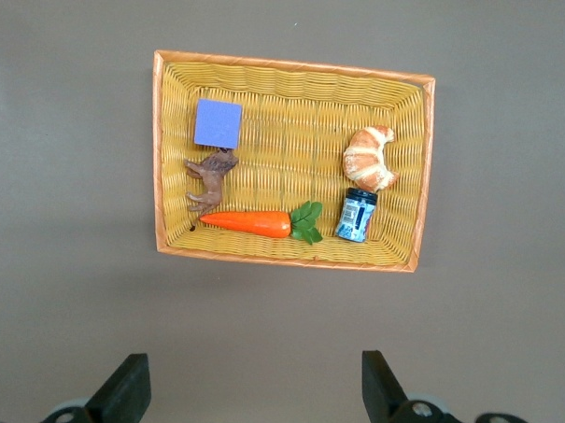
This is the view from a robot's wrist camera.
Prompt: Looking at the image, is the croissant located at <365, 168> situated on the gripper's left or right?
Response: Confirmed: right.

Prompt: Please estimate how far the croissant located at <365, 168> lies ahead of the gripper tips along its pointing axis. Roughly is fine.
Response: Something like 38 centimeters.

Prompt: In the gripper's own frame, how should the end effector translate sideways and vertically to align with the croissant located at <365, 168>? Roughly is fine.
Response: It's 14 centimeters right and 10 centimeters up in the gripper's frame.

